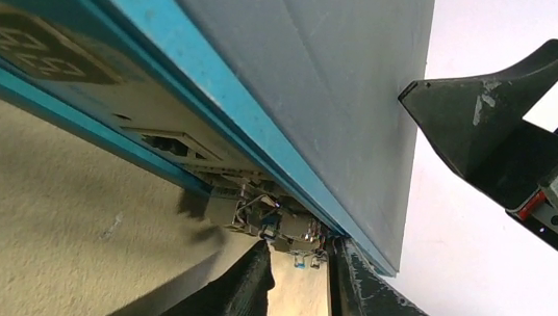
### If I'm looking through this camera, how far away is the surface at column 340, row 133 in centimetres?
about 11.3 centimetres

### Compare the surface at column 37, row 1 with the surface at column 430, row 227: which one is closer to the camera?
the surface at column 37, row 1

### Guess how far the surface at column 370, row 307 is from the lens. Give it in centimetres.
about 8.9 centimetres

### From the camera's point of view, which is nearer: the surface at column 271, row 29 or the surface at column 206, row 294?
the surface at column 271, row 29

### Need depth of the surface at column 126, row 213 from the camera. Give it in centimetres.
about 10.7 centimetres

